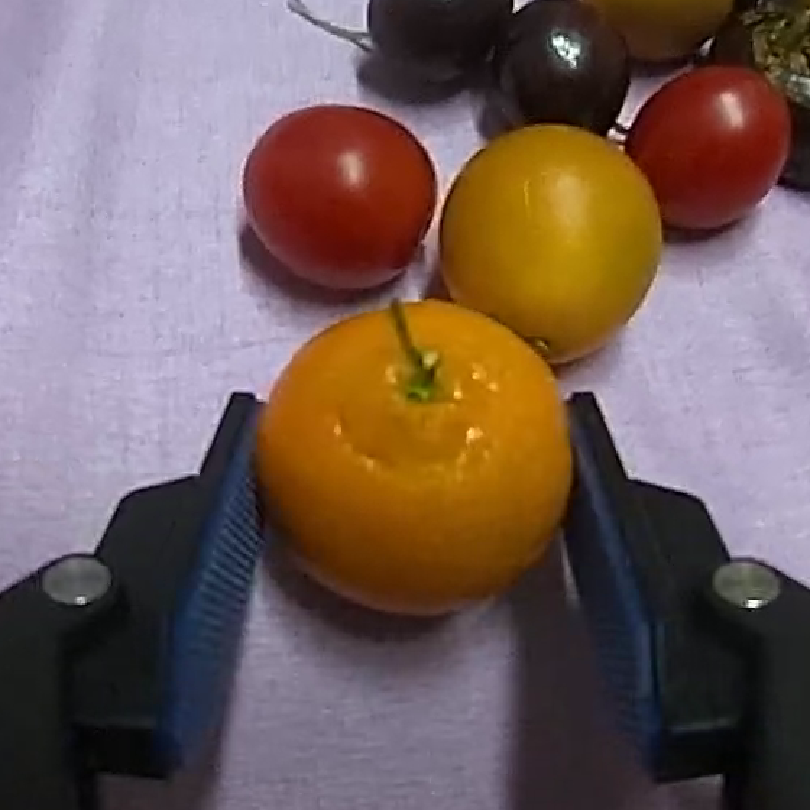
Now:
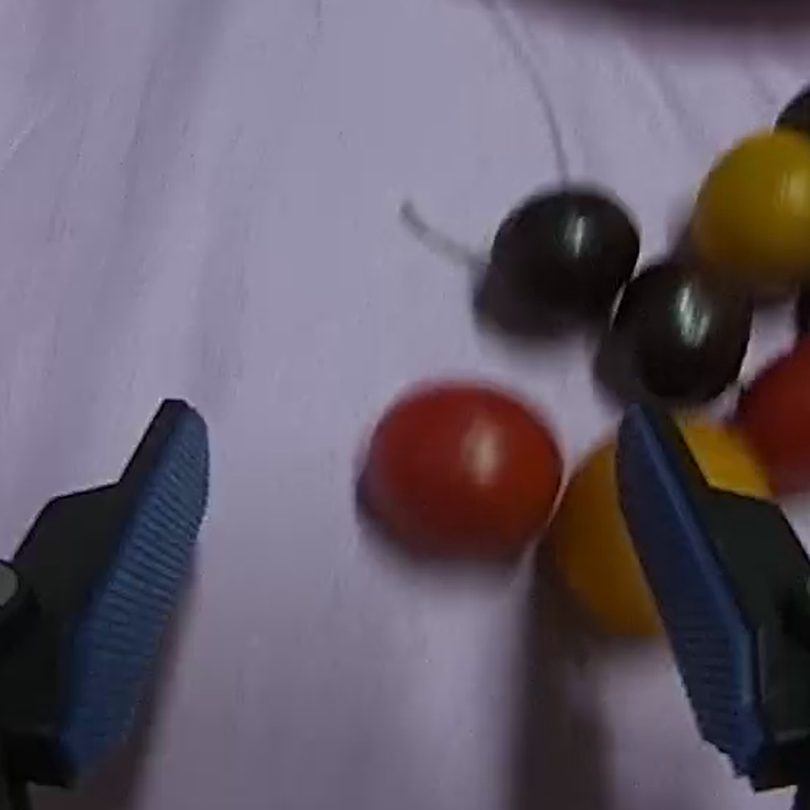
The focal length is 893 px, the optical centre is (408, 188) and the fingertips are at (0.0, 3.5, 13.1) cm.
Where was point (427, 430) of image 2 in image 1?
[298, 149]
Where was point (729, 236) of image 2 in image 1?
out of view
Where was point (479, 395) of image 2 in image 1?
[349, 116]
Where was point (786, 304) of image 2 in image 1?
[672, 65]
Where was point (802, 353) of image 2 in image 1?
[684, 83]
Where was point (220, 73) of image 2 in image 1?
out of view
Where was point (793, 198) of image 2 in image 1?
out of view
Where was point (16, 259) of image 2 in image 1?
out of view
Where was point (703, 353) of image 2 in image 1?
[580, 80]
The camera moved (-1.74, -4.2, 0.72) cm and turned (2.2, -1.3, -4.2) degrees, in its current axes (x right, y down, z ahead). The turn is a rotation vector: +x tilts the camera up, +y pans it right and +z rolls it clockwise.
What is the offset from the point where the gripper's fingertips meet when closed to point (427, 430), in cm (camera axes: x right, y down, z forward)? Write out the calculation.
Same point in image 1: (298, 149)
Lens distortion: small
Without the rotation = (298, 149) rotated by (-2.2, 1.3, 4.2) degrees = (320, 176)
Disparity in y = 176 - 430 = -254 px
Pixels from centre = 176 - 188 = -12 px
Depth = (focal length * move down - pixels from centre * move ahead) / disparity = (893 * (-4.2) - (-12) * 0.72) / (-254) = (-3750.6 - (-8.64)) / (-254) = -3741.96 / (-254) = 14.7 cm
Right of the camera = (x - centre x) * depth / focal length = (427 - 408) * 14.7 / 893 = 0.3 cm
Down from the camera = (y - centre y) * depth / focal length = (430 - 188) * 14.7 / 893 = 4.0 cm
Offset = (right, down, depth) - fingertips = (0.3, 4.0, 14.7) - (0.0, 3.5, 13.1) = (0.3, 0.5, 1.6) cm
Between the fingers? maybe
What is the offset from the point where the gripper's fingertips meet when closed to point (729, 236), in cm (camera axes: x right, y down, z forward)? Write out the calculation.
Same point in image 1: out of view, so can't triangulate
Estimated depth ~ 17.6 cm
Right of the camera ~ 6.7 cm
Down from the camera ~ 1.0 cm
Offset = (right, down, depth) - fingertips = (6.7, 1.0, 17.6) - (0.0, 3.5, 13.1) = (6.7, -2.5, 4.5) cm
Between the fingers? no
